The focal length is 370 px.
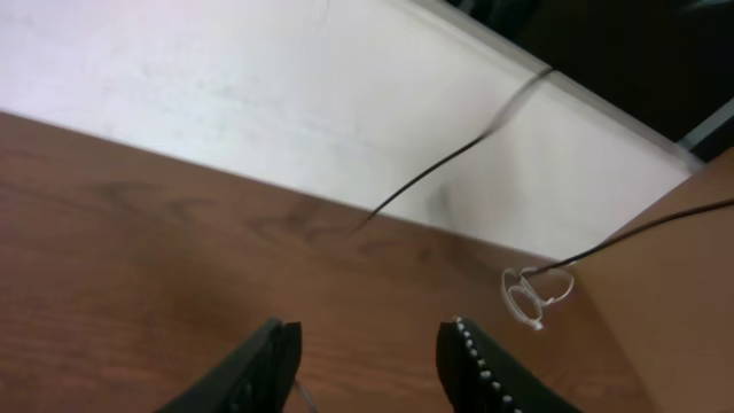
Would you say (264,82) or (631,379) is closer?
(264,82)

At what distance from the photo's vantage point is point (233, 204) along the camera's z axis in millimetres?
589

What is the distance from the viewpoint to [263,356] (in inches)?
2.98

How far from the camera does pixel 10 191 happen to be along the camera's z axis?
43.7cm

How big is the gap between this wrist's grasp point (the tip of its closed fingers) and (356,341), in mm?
468

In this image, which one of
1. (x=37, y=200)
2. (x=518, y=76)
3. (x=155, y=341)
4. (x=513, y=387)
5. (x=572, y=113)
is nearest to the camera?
(x=513, y=387)

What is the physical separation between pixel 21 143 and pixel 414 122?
0.552 metres

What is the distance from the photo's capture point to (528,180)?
0.769m

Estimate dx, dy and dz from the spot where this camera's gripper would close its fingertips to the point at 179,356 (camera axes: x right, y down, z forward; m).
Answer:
(-0.210, 0.131, 0.314)

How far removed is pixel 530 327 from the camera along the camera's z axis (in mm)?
759

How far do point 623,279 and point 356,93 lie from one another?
81.9cm

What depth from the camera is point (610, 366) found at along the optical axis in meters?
0.806

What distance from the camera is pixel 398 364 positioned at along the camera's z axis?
54.3 cm

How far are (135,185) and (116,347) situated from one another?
0.770ft

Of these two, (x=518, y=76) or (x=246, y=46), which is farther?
(x=518, y=76)

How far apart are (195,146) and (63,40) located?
19.9cm

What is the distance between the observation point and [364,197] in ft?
2.377

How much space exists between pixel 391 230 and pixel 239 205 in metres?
0.298

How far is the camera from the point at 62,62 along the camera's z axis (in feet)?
1.540

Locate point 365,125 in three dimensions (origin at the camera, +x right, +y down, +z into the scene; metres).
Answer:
(-0.007, -0.133, 0.610)

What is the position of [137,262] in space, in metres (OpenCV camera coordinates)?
(-0.286, 0.067, 0.455)

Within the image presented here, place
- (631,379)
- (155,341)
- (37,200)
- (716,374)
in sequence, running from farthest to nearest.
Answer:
(631,379), (716,374), (37,200), (155,341)

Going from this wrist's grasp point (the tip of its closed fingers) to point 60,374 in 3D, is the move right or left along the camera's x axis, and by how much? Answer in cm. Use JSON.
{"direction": "left", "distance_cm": 29.2}

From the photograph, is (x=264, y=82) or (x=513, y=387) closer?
(x=513, y=387)

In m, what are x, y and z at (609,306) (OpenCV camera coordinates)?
(0.604, 0.251, 0.930)

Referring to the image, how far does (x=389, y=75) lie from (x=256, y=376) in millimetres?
538

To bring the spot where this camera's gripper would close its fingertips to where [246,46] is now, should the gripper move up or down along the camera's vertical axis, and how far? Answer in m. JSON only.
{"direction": "up", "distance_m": 0.247}
